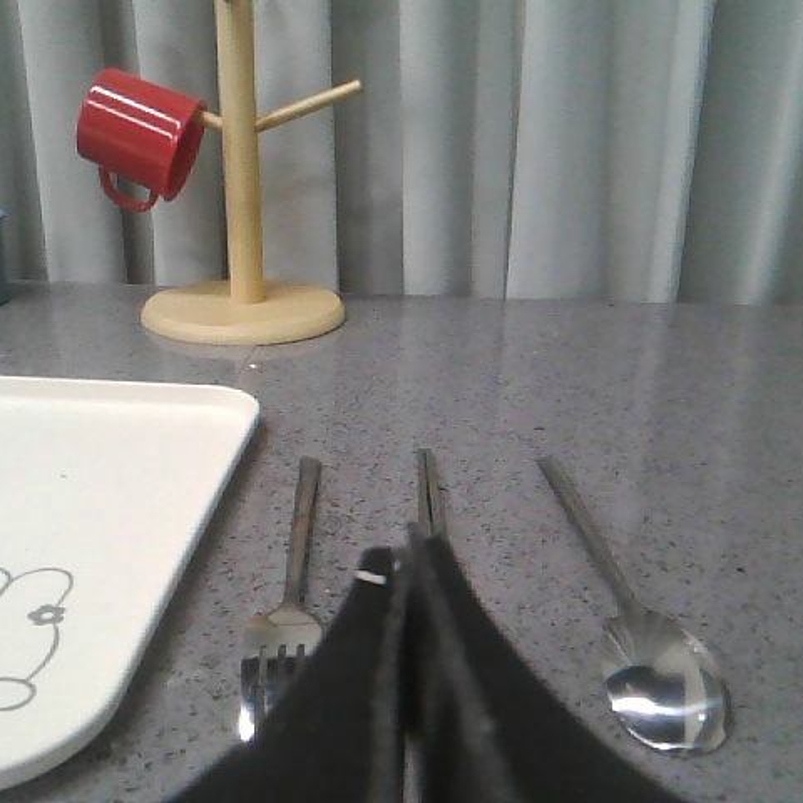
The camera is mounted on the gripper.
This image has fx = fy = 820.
Someone named the side of the spoon @ column 661, row 676 that the fork @ column 283, row 636 is on and got it wrong. Which side did they name, right or left?
Right.
If a robot told to pick up whichever of the fork @ column 283, row 636 or the spoon @ column 661, row 676 is on the right grabbed the wrong one, which did it grab?
The fork.
In photo terms, if a rope tied to the tray @ column 37, row 509 is pulled rightwards, does the tray @ column 37, row 509 move away from the centre or toward the centre?
Toward the centre.
